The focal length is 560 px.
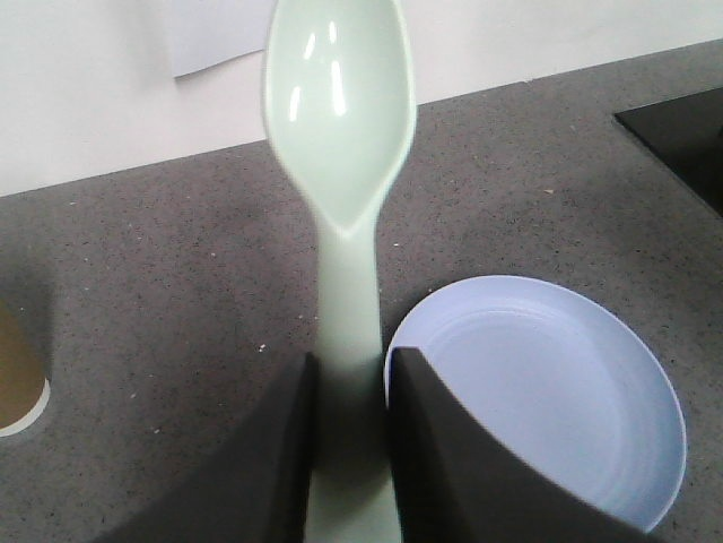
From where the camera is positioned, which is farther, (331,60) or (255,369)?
(255,369)

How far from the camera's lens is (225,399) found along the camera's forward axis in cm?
43.2

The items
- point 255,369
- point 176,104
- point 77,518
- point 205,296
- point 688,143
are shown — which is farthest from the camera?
point 688,143

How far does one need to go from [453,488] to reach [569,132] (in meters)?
0.658

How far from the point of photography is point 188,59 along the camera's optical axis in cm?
51.5

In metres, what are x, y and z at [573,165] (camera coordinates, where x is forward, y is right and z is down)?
(0.619, 0.246, -0.088)

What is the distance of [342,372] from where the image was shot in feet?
0.346

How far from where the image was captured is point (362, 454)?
0.333ft

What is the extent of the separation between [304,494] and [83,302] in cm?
46.5

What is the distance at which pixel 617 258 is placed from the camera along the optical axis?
533mm

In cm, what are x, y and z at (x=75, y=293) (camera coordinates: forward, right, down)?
(49.5, -24.4, 4.3)

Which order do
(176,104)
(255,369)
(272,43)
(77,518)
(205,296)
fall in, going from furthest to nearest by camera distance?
(176,104) > (205,296) > (255,369) > (77,518) > (272,43)

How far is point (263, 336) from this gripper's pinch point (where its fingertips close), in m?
0.360

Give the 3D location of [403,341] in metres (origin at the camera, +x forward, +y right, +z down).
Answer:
(0.438, 0.042, 0.076)

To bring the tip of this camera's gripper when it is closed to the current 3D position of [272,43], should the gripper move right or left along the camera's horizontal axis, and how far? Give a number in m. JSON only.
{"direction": "left", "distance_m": 0.019}

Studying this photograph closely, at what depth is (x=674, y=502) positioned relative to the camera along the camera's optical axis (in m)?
0.392

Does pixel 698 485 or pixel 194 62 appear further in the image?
pixel 194 62

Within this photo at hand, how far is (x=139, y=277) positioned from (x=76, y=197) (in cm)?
13.4

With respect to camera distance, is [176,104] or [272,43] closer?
[272,43]

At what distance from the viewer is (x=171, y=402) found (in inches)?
16.95

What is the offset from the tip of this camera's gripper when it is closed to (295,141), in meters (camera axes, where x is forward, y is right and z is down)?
(0.009, -0.013, -0.054)

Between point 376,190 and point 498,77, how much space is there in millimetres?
635

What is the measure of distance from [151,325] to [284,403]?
418 millimetres

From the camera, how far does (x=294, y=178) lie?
0.127m

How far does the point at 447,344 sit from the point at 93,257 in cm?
33.4

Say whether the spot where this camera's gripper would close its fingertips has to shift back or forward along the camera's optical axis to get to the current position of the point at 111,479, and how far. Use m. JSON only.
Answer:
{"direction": "forward", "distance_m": 0.272}

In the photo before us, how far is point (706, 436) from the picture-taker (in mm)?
423
